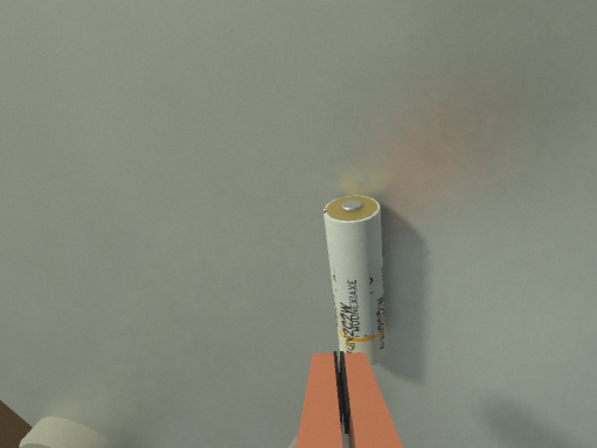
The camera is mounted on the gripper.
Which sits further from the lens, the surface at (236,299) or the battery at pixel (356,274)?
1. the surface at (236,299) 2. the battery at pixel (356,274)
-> 1
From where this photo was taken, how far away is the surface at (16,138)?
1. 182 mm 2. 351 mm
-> 1
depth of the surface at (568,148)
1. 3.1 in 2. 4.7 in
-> 2
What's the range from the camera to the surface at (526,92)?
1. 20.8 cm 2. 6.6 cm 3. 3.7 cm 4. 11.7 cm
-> 4
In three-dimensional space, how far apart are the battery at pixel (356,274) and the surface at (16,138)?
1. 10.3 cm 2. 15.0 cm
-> 2
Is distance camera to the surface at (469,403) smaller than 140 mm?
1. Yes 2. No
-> 2
